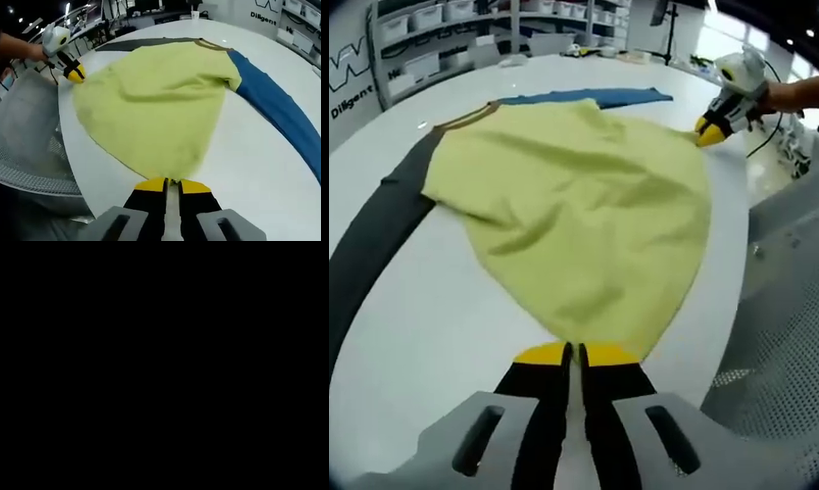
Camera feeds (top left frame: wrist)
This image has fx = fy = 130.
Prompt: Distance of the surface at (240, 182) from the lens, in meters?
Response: ~0.104 m

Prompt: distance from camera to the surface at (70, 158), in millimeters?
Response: ~153 mm

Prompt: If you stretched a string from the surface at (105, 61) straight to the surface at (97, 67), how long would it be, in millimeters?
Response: ~32 mm

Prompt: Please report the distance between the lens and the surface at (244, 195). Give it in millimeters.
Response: ~94 mm

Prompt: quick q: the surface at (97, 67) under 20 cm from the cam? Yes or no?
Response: no

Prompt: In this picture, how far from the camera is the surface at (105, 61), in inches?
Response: ~13.8 in

